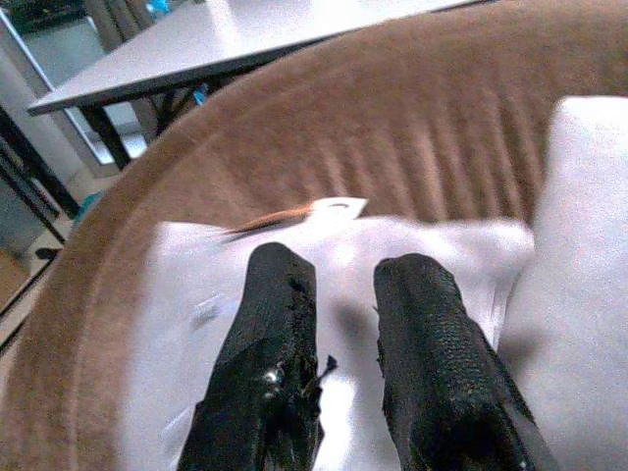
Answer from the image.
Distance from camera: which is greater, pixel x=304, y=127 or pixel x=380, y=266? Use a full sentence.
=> Comparing how far pixel x=304, y=127 and pixel x=380, y=266 are from the camera, the farther is pixel x=304, y=127.
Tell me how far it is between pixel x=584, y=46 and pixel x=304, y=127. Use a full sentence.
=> distance from pixel x=584, y=46 to pixel x=304, y=127 is roughly 28.9 cm
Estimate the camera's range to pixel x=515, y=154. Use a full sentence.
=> Pixel x=515, y=154 appears at a camera distance of 41.2 cm.
